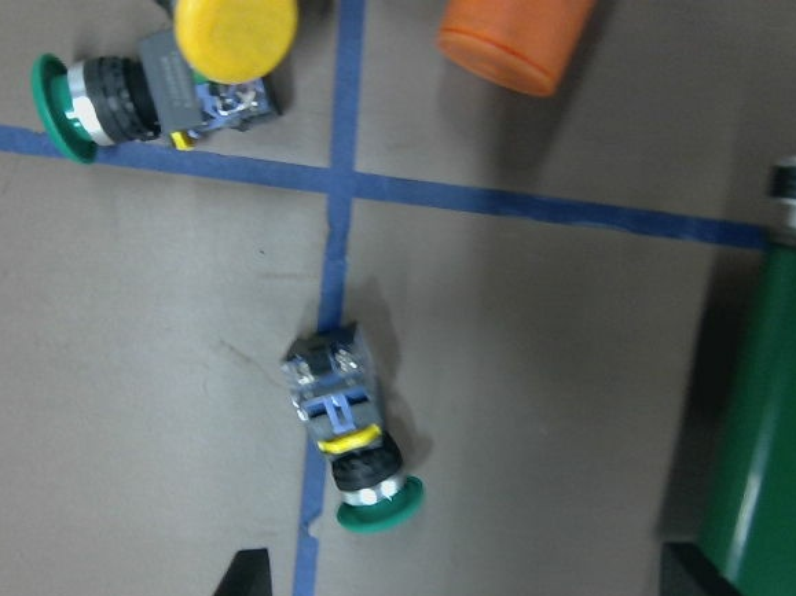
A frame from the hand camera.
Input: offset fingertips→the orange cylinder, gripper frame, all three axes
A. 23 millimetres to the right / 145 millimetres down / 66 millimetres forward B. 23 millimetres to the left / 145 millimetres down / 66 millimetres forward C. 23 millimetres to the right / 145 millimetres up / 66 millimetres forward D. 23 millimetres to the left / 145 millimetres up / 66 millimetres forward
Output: C
